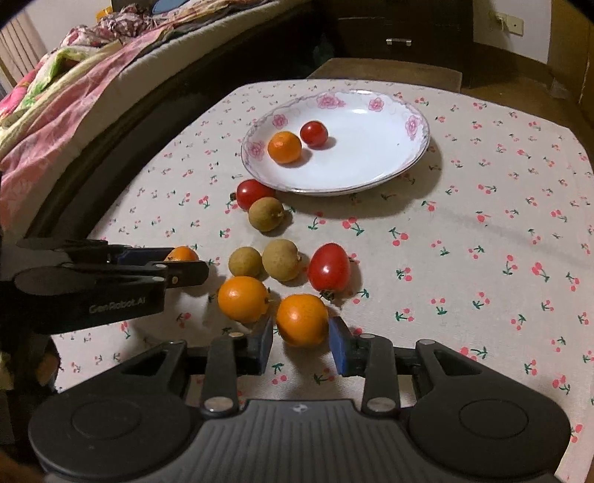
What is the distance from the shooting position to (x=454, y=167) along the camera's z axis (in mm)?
230

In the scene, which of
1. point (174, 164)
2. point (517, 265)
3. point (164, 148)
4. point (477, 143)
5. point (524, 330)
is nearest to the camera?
point (524, 330)

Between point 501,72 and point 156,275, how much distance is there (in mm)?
1509

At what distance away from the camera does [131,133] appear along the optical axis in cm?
34.7

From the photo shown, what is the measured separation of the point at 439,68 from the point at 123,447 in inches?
23.62

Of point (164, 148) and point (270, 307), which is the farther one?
point (164, 148)

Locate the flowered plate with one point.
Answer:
[405, 156]

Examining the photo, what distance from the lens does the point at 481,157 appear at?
0.228 meters

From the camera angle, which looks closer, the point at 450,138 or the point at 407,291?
the point at 407,291

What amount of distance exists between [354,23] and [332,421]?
1147 millimetres

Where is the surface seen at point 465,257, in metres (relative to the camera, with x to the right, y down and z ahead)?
(0.125, -0.001, 0.181)

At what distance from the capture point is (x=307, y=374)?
167 millimetres

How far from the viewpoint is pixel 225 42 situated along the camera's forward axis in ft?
1.509

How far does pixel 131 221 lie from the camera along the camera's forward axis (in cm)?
29.6

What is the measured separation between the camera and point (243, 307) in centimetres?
17.9

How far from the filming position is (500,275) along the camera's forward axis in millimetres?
166

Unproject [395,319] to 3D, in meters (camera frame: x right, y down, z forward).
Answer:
(0.064, 0.041, 0.173)

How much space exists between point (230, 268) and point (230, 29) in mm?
576
